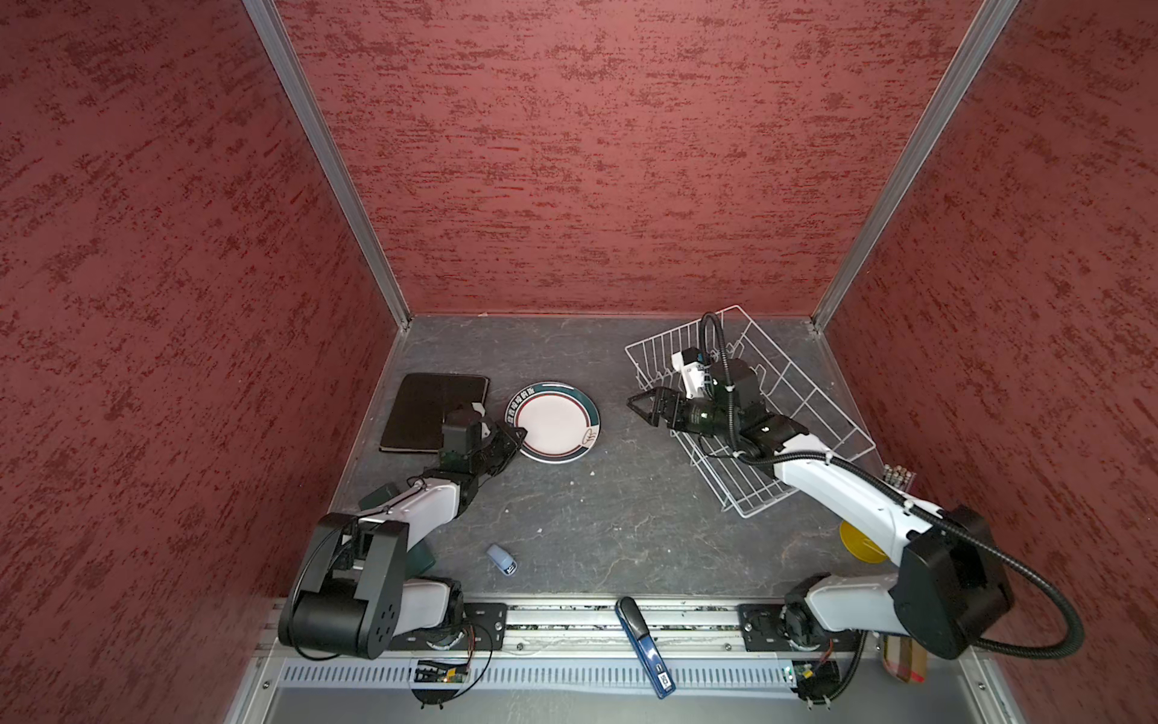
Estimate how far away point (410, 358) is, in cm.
115.7
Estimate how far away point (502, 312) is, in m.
1.274
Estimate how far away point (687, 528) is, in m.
0.872
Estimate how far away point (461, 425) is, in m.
0.706
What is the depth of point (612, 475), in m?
0.941
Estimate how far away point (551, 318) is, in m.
1.259
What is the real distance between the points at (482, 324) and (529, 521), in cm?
58.3
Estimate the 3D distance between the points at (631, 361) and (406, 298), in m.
0.680
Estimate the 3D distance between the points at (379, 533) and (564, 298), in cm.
87.1
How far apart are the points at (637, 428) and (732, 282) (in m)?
0.490
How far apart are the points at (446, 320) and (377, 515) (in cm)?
82.8
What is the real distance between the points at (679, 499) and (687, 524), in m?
0.051
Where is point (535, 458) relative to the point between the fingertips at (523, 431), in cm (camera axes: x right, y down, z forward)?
3.2, 4.4, -5.9
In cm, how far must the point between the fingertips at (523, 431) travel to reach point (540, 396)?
9.8
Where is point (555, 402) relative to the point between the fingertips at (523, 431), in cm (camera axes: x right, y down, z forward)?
6.3, -5.7, 5.5
